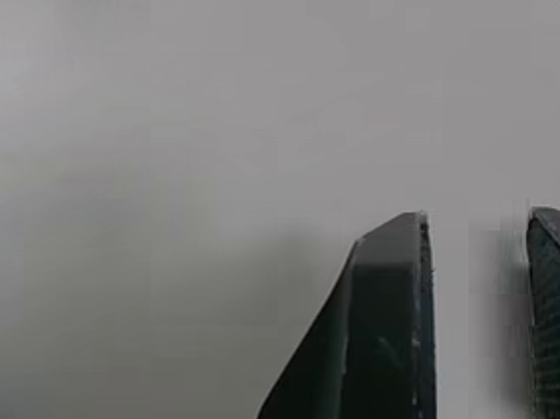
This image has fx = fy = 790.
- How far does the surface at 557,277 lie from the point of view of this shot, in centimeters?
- 8.2 centimeters from the camera.
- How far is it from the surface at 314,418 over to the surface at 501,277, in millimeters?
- Just about 57 millimeters.
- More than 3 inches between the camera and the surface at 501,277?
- Yes.
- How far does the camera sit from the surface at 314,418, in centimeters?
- Estimated at 6.8 centimeters.
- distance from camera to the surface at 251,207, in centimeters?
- About 13.0 centimeters from the camera.
